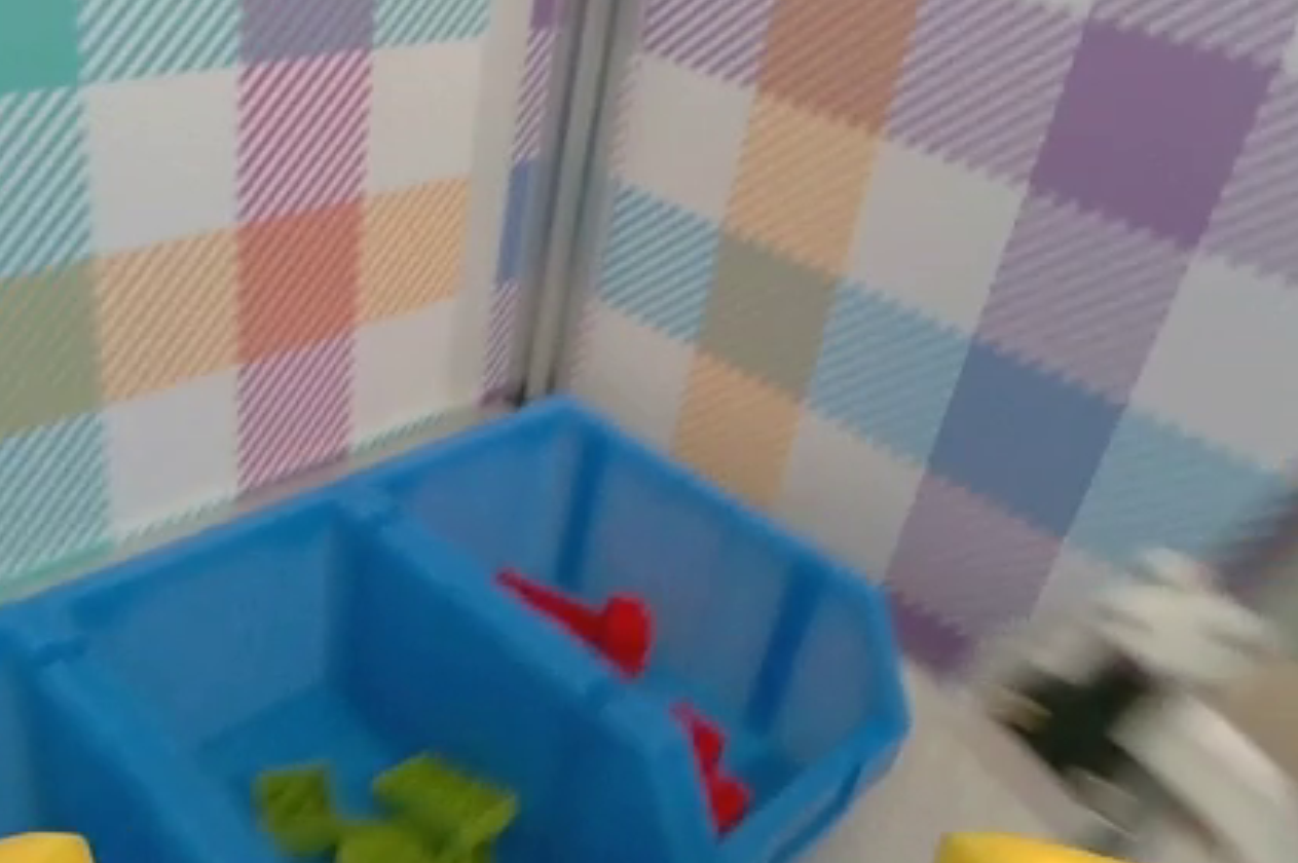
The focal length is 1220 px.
Please work out how wide the small blue square at (1025, 436) is. In mm, please. Around 84 mm, I'd say.
hey which is further back, the small blue square at (1025, 436) or the small green brick at (448, 805) The small blue square is the more distant one.
How far would I have to move to get from the small blue square at (1025, 436) to the small green brick at (448, 805) in a straight line in mm? Around 384 mm.
